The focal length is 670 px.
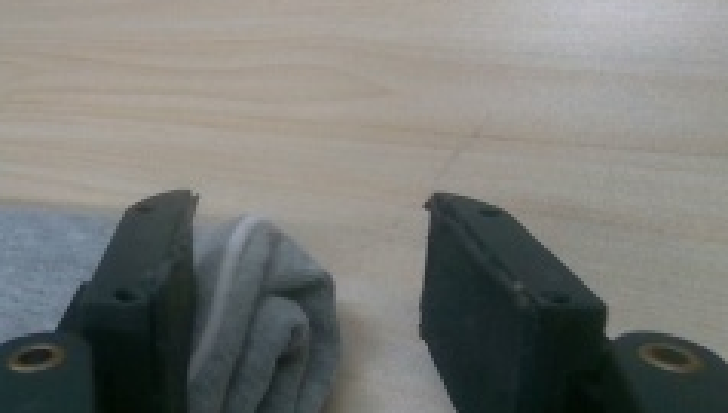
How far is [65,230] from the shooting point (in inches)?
5.55

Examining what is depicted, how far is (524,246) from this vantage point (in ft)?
0.284

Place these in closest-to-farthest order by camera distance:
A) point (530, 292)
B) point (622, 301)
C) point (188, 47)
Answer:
1. point (530, 292)
2. point (622, 301)
3. point (188, 47)

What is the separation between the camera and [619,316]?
0.127 meters

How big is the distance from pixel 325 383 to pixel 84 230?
0.062 metres

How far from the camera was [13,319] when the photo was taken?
0.405 feet

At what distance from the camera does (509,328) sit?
0.077m

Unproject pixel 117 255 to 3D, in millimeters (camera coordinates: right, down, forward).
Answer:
(-31, 6, 79)

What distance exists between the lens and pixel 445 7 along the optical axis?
0.584 feet

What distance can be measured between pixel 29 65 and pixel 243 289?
167 millimetres

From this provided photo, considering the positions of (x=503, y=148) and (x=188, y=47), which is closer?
(x=503, y=148)

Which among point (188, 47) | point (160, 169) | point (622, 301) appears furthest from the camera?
point (188, 47)

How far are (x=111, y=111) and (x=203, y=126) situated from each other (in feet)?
0.117

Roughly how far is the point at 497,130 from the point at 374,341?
5.5 centimetres

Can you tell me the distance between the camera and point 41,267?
13.4cm

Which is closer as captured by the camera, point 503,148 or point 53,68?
point 503,148

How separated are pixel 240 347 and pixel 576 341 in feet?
0.142

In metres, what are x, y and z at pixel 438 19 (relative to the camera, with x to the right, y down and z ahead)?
(0.018, -0.048, 0.176)

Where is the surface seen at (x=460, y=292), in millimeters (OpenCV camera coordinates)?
(12, 11, 90)

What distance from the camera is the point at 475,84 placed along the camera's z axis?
0.532ft

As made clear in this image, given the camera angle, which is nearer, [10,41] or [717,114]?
[717,114]

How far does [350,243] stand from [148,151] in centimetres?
6.9

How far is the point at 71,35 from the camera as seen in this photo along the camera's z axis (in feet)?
0.715
